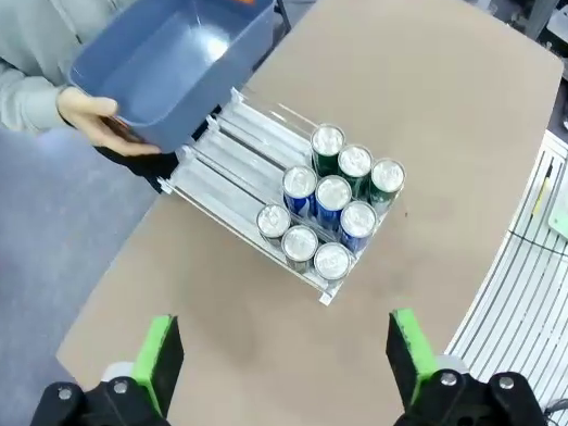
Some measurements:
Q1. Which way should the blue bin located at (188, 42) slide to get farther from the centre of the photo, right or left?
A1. left

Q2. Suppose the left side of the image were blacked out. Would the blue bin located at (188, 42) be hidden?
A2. yes

